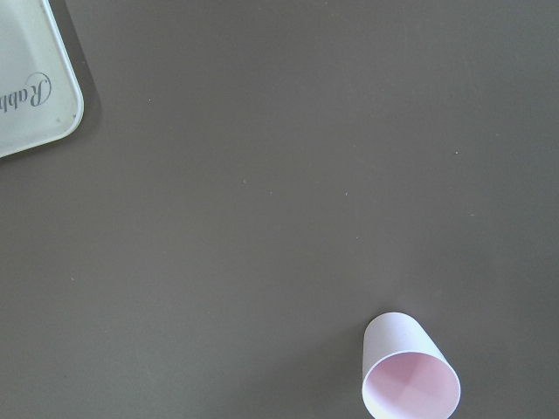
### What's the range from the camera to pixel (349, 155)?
0.363 m.

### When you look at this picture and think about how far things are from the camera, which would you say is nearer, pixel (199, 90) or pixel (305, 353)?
Pixel (199, 90).

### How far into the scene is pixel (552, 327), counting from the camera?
0.386 m.

